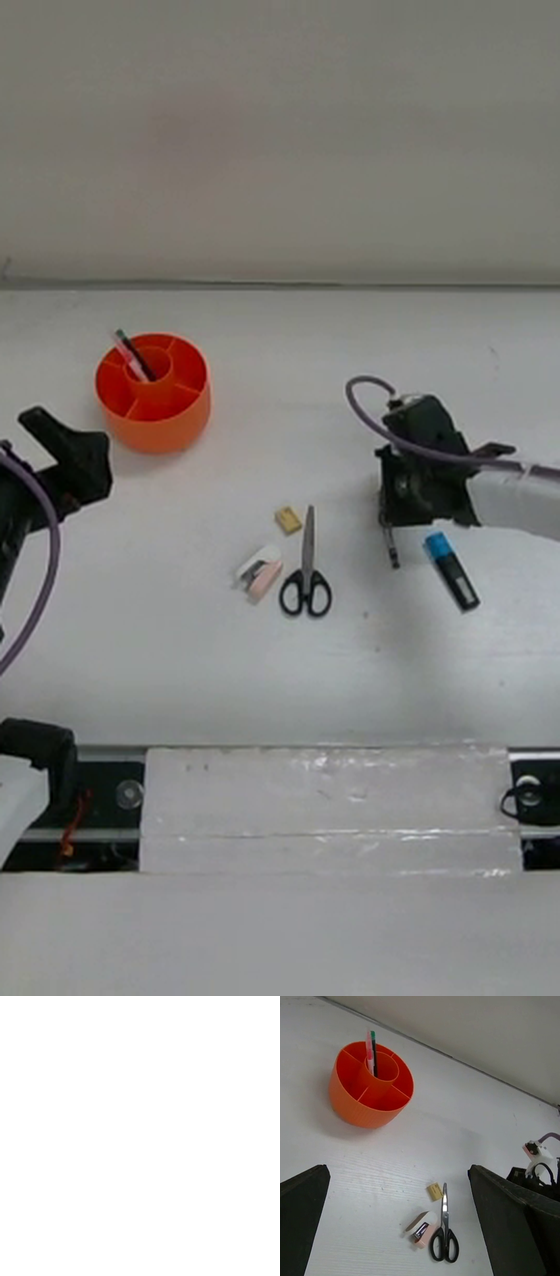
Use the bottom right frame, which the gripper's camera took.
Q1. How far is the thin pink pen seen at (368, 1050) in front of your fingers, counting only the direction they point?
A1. 10.8 in

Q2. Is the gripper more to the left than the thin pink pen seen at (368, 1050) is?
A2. No

